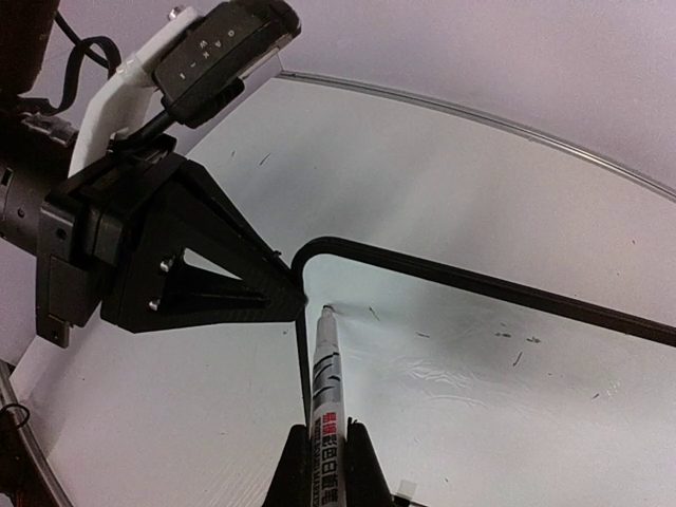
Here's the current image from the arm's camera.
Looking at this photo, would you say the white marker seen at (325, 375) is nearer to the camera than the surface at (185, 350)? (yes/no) Yes
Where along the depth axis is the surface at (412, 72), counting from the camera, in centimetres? That's 51.2 centimetres.
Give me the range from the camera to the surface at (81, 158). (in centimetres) I'd estimate 10.2 centimetres.
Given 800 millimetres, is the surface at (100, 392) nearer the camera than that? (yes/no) Yes
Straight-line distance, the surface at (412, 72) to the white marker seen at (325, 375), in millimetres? Around 532 millimetres.
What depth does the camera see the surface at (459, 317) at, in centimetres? Its depth is about 13.2 centimetres.
